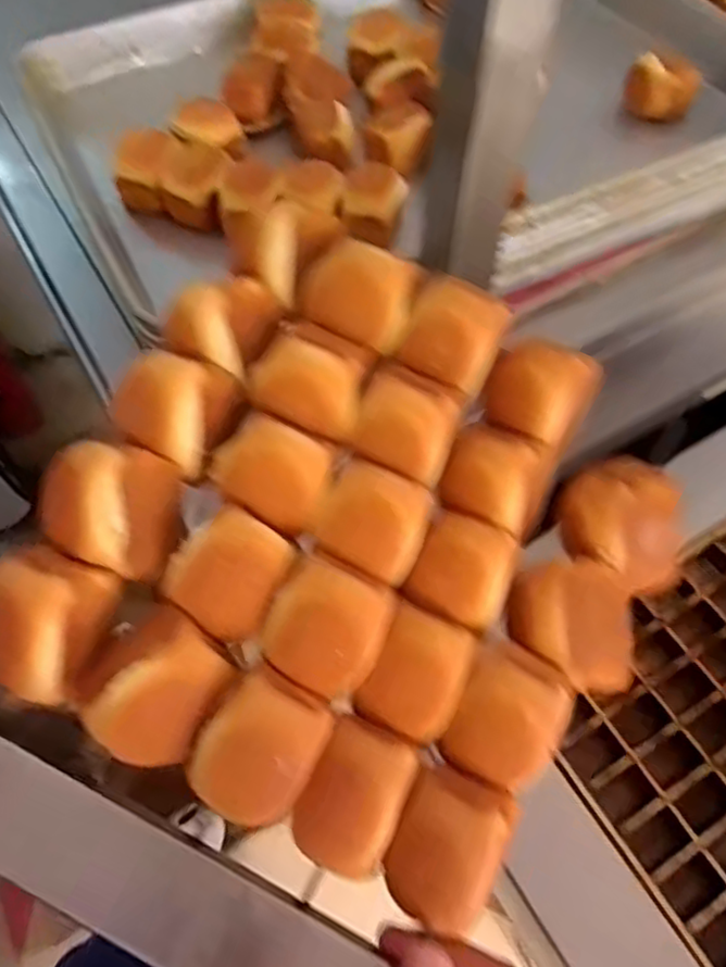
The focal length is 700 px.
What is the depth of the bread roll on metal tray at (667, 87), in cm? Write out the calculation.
Endpoints: (623, 85), (701, 85)
Real size ≈ 7.0 cm
Size in pixels = 701 - 623 = 78 px
Depth = focal length * real size / size in pixels = 700 * 7.0 / 78 = 62.8 cm
